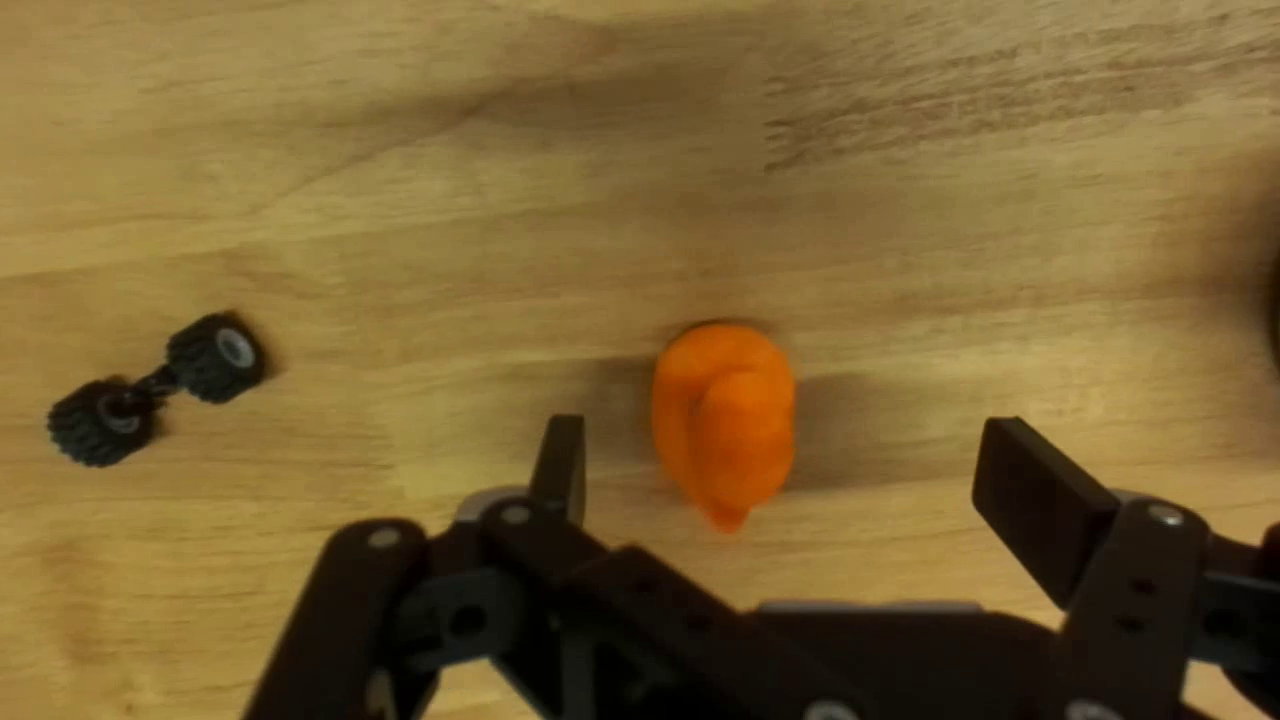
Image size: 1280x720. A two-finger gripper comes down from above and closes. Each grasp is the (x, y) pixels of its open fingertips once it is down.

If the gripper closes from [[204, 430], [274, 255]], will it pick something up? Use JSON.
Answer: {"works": false, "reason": "blocked"}

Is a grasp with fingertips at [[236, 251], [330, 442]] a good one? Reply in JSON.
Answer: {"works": false, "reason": "slips"}

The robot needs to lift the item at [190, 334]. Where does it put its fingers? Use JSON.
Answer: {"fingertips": [[156, 253], [297, 439]]}

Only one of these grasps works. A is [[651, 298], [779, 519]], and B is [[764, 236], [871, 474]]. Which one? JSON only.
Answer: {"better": "A", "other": "slips"}

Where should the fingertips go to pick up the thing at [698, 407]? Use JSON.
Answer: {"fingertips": [[612, 415], [821, 416]]}

